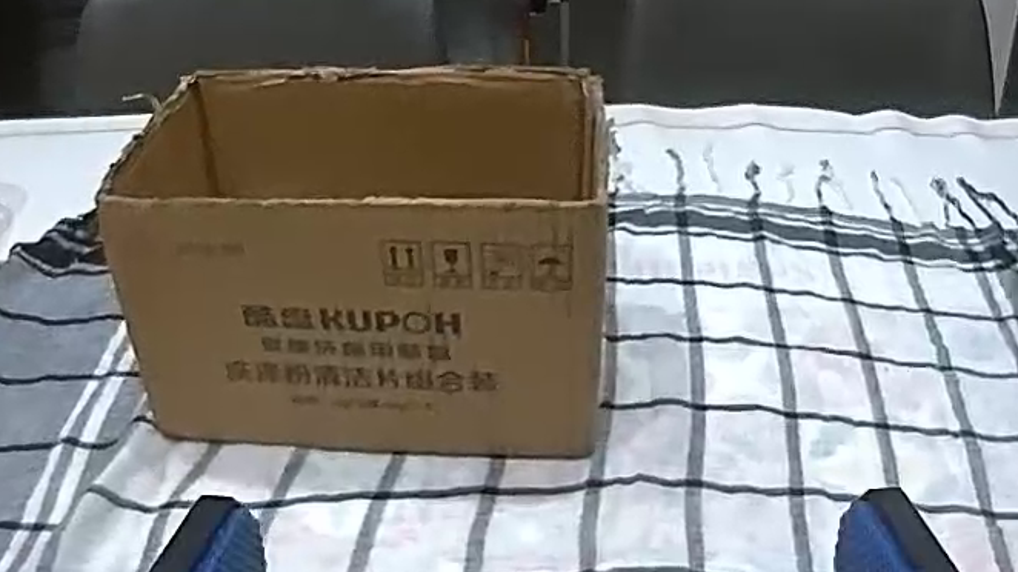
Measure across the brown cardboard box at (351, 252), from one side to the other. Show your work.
Real size ≈ 20.2 cm
Opposite edges: (347, 446), (356, 72)
Size in pixels = √((356 - 347)² + (446 - 72)²) = 374 px
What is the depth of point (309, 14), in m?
0.819
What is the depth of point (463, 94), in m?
0.510
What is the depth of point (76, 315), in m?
0.563
